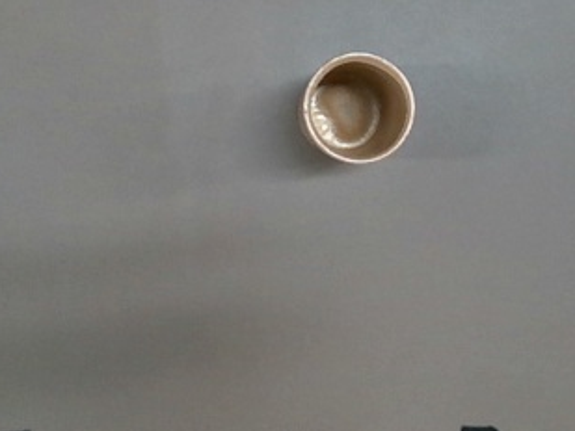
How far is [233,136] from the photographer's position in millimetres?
643

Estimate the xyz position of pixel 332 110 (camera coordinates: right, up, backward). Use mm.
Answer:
(40, 93, -634)

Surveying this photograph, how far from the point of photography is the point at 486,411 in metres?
0.678

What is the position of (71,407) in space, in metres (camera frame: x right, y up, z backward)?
(-0.199, -0.177, -0.676)

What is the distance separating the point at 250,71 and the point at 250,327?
0.765 ft

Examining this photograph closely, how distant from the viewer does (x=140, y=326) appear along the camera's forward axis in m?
0.666

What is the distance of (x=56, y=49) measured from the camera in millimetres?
631

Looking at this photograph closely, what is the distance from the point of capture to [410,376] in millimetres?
674

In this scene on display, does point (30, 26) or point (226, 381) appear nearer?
point (30, 26)

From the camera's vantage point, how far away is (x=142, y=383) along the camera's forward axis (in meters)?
0.673

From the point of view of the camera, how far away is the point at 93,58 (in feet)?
2.076

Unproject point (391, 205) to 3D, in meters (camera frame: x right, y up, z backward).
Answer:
(0.094, 0.010, -0.652)

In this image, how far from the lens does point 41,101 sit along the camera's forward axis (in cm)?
63.7

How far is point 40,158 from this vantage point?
64.4 cm

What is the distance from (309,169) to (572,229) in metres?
0.247

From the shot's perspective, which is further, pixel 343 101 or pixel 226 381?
pixel 226 381

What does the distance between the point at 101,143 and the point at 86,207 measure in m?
0.059

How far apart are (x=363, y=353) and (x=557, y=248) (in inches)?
7.97

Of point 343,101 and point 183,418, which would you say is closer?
point 343,101

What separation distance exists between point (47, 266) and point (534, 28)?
488 mm

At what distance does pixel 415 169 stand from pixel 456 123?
5.6 centimetres
